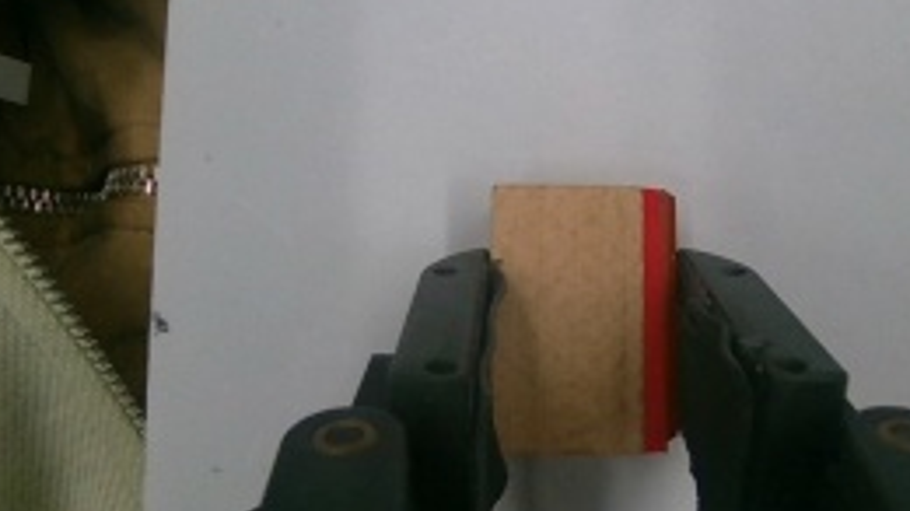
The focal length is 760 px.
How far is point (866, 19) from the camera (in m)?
0.12
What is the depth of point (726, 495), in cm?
7.6
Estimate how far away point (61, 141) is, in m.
0.16
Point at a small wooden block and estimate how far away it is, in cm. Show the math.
Position in the image: (568, 320)
Edge pixels: (582, 187), (582, 453)
Size in the image = 453 − 187 = 266 px
True size ≈ 3.1 cm
Distance = focal length × true size / size in the image = 760 × 3.1 / 266 = 8.9 cm
